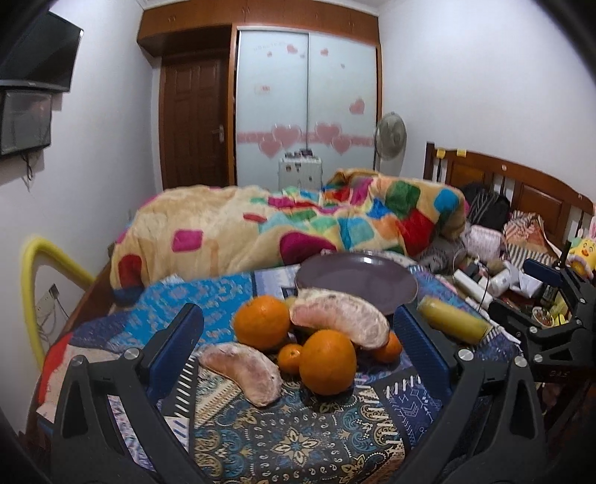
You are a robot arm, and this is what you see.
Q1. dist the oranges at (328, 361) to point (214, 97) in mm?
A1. 2819 mm.

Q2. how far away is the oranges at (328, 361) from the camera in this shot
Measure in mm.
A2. 169 mm.

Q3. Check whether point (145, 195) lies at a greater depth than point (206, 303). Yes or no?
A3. Yes.

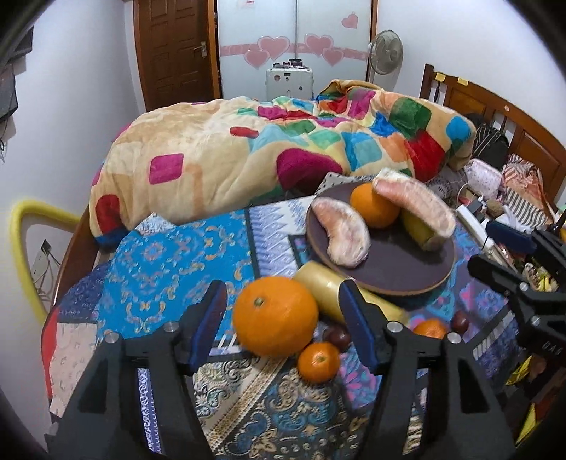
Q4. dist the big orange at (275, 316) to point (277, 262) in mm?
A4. 97 mm.

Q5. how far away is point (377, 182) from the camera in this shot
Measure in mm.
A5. 225 mm.

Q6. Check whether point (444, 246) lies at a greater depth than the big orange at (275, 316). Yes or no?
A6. Yes.

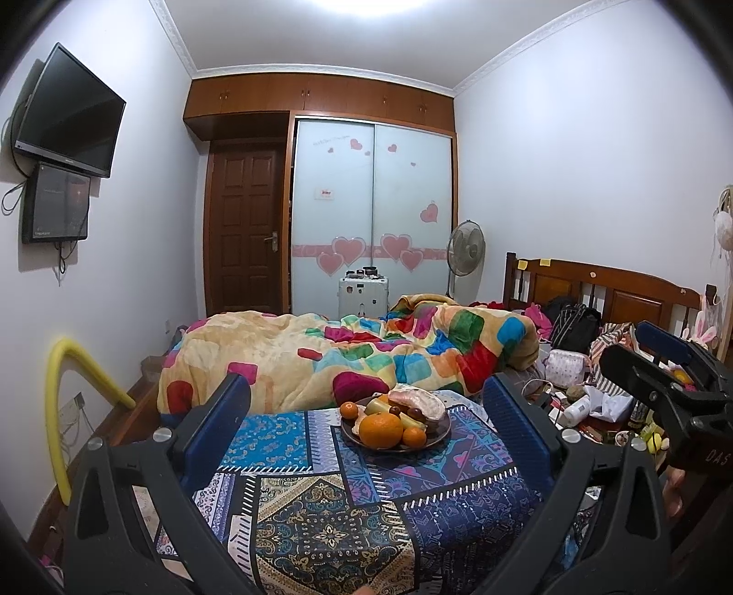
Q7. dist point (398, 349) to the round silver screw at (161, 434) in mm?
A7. 884 mm.

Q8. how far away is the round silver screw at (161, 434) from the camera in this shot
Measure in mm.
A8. 63 mm.

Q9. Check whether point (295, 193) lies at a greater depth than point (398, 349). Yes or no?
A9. Yes.

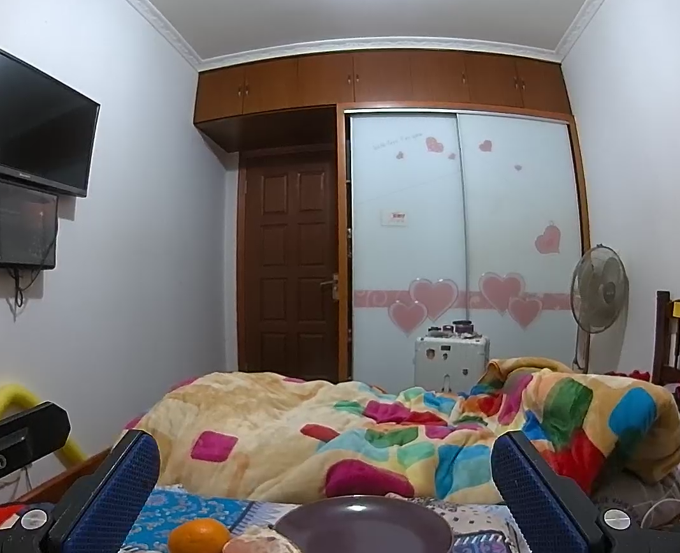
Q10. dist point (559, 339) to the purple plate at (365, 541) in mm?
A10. 2148 mm.

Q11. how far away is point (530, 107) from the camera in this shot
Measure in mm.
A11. 2182 mm.

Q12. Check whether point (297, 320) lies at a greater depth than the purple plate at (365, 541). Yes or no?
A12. Yes.

